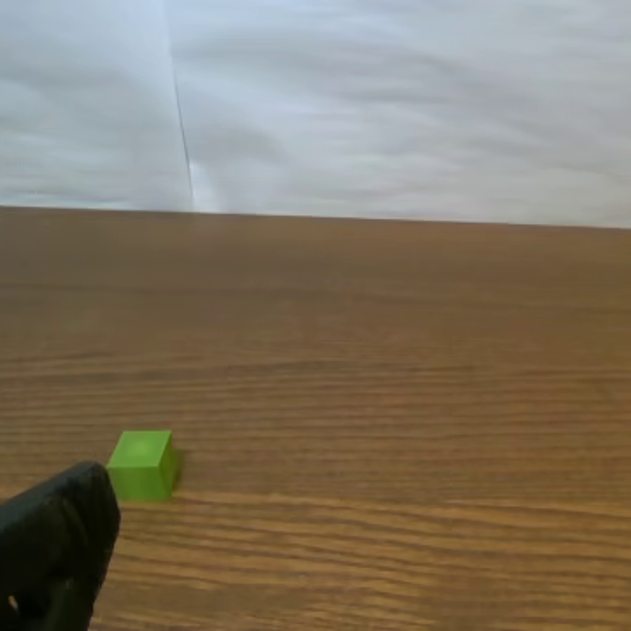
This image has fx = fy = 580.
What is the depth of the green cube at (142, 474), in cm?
31.6
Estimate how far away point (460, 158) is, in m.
0.603
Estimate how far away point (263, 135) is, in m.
0.595
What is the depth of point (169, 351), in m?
0.421
